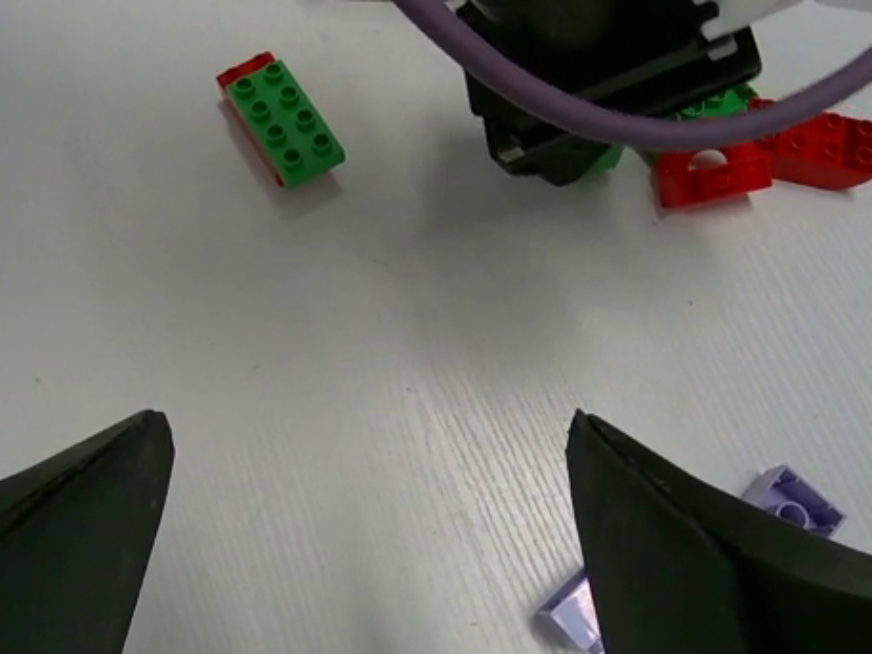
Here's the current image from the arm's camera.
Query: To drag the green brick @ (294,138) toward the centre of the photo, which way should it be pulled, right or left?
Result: Right
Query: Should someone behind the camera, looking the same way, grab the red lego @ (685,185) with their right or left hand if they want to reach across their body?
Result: Left
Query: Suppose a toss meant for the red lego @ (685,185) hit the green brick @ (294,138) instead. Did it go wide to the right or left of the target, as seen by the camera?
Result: Left
